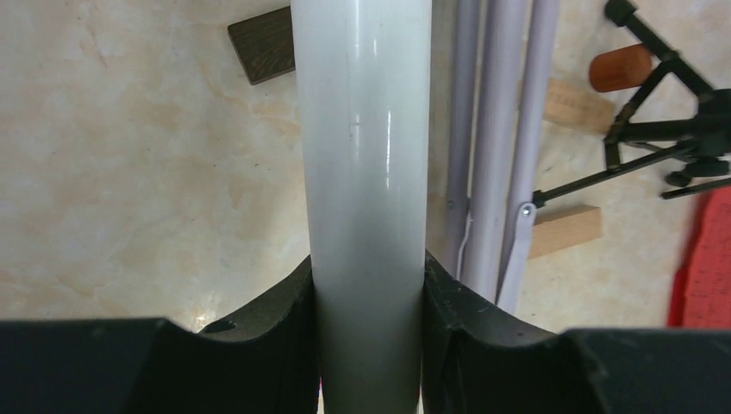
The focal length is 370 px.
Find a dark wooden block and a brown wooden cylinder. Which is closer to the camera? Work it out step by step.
Dark wooden block: at (259, 34), depth ~ 19.4 cm
Brown wooden cylinder: at (620, 68), depth ~ 26.5 cm
Compare the depths: 19.4 < 26.5
Answer: dark wooden block
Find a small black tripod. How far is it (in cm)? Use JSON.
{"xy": [699, 134], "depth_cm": 21.4}
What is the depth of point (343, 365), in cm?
10.4
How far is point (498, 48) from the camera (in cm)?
17.2
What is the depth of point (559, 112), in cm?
26.6
